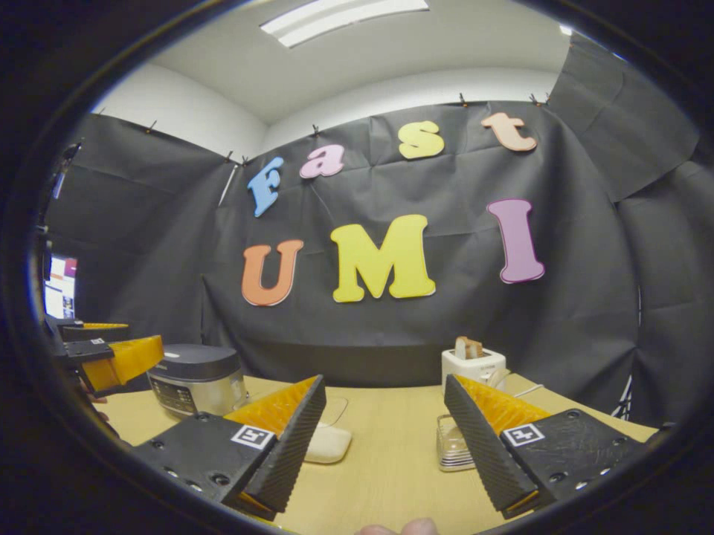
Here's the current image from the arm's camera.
Q1. distance camera the spot at [438, 280]
I need it in mm. Roughly is fine.
A1. 731 mm

Q2. What's the camera depth reading for the chopstick holder at [454, 446], in mm? Roughly is fine.
A2. 250 mm

Q3. What is the distance between the camera and the spot at [529, 425], in mm? Roughly is fine.
A3. 56 mm

Q4. What's the z-distance of the rice cooker at [198, 379] from the camera, in mm? Roughly is fine.
A4. 378 mm

Q5. Tell me the distance between the rice cooker at [198, 379] and the chopstick holder at [454, 446]. I need it in mm. Roughly is fine.
A5. 502 mm

Q6. Estimate depth: the spot at [210, 154]. I need it in mm. Roughly is fine.
A6. 1169 mm

